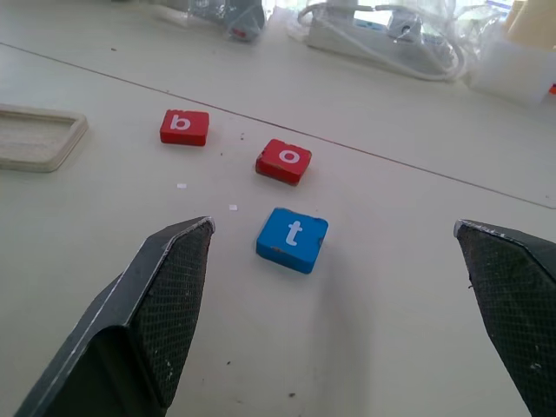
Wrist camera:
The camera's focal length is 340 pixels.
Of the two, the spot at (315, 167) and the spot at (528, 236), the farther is the spot at (315, 167).
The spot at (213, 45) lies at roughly 36 cm from the camera.
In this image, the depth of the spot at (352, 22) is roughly 39 cm.
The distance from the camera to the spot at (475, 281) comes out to 9 cm.
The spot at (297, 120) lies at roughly 27 cm from the camera.
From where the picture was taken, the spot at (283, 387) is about 13 cm away.
